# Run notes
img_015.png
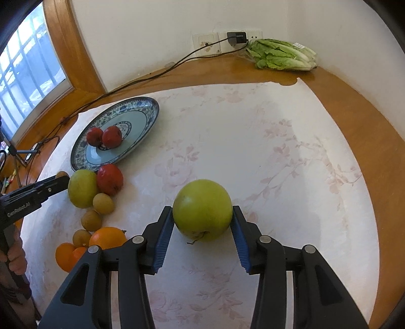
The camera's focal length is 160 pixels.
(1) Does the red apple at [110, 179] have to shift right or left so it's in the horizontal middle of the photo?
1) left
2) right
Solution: 2)
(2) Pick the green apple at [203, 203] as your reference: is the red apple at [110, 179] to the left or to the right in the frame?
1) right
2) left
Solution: 2)
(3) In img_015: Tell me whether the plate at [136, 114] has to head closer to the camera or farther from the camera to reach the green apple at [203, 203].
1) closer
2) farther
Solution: 1)
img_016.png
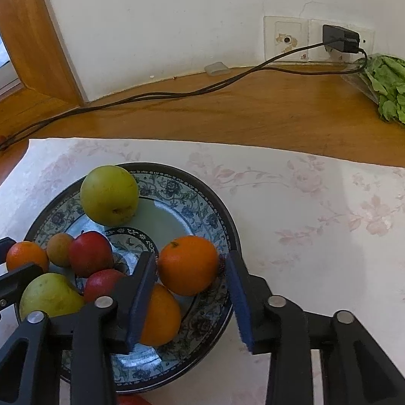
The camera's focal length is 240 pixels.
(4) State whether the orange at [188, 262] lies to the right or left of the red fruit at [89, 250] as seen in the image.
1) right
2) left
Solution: 1)
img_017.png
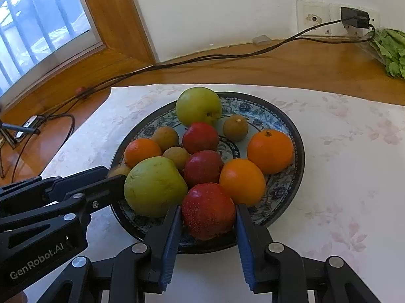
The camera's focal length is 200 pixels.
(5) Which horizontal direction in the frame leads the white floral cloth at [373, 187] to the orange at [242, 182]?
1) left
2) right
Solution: 1)
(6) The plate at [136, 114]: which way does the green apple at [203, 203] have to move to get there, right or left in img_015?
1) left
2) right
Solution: 1)
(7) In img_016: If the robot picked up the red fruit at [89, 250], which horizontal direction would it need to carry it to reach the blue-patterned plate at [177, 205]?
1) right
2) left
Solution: 1)
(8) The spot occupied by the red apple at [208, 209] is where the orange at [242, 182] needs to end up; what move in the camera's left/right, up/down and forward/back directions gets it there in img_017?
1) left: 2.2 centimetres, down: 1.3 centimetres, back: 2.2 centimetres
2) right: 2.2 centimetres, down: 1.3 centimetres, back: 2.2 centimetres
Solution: 1)
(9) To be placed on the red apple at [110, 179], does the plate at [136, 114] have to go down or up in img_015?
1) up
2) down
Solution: 2)
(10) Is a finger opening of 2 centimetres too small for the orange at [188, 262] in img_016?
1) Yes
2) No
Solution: 1)
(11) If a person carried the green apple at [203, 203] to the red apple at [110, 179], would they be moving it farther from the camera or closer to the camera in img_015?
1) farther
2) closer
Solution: 1)
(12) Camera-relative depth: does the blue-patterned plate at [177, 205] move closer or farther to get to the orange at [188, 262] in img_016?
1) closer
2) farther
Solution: 1)
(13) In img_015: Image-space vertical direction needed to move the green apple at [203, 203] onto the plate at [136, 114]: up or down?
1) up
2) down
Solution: 1)
